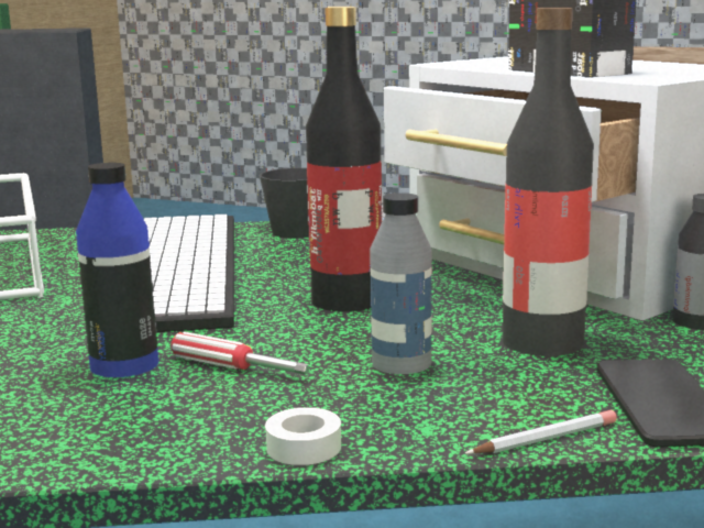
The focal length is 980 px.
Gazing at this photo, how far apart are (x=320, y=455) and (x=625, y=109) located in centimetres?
63.4

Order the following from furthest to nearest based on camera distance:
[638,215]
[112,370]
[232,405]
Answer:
1. [638,215]
2. [112,370]
3. [232,405]

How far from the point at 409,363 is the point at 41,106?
6.879 ft

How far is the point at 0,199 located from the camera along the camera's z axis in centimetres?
272.9

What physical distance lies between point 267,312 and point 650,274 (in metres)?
0.385

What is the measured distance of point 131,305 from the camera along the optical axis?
0.835 metres

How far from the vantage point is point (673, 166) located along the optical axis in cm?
93.6

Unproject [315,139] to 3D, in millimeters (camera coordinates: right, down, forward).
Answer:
(-36, -123, 965)

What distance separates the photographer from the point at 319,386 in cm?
81.8

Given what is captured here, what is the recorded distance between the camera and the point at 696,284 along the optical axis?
91.7 cm

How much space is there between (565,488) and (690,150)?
0.418 metres

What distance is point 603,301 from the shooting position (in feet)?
3.253

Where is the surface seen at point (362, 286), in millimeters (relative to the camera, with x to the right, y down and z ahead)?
(11, 23, 999)

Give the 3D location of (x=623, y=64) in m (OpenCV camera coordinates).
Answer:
(0.279, -0.205, 0.996)

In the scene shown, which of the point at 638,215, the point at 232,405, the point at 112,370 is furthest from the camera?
the point at 638,215

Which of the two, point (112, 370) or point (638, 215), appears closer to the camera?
point (112, 370)

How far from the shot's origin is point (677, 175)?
94.3 cm

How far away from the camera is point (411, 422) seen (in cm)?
74.6

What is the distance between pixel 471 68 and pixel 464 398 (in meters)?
0.456

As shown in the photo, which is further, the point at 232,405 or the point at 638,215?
the point at 638,215

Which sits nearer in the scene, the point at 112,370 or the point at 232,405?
the point at 232,405

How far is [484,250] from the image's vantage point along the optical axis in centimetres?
109.5

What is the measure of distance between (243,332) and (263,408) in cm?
18.1
